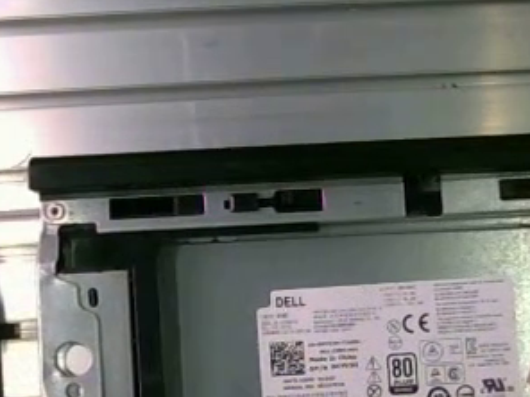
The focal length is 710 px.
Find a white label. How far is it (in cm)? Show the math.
Location: (378, 356)
Edge pixels: (259, 364), (515, 346)
Span in pixels = √((515 − 259)² + (364 − 346)²) = 257 px
Physical span ≈ 7.7 cm
Depth = focal length × physical span ÷ span in pixels = 710 × 7.7 ÷ 257 = 21.3 cm
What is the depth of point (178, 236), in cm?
20.9
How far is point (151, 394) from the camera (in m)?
0.20
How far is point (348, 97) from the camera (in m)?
0.38
